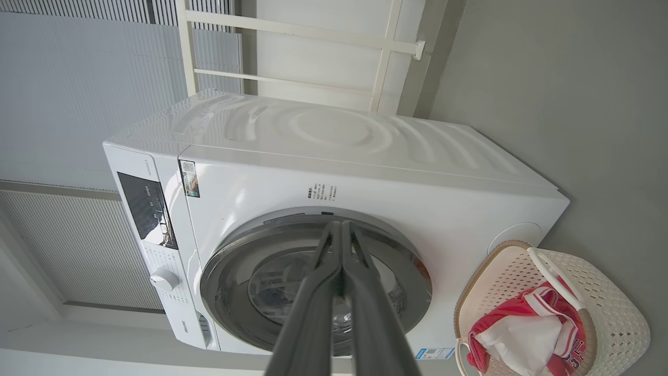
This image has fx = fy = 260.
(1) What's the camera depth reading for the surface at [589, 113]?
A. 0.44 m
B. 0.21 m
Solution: A. 0.44 m
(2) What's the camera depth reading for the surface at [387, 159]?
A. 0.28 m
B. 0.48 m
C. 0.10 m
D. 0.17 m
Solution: B. 0.48 m
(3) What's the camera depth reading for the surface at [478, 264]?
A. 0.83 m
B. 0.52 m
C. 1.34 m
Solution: B. 0.52 m
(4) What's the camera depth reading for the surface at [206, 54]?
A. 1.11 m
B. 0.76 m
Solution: A. 1.11 m
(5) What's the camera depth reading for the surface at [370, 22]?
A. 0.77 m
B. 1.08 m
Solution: B. 1.08 m
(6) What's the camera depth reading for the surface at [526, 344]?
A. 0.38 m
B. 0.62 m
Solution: A. 0.38 m
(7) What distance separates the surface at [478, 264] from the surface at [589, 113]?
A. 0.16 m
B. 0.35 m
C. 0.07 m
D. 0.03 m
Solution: B. 0.35 m
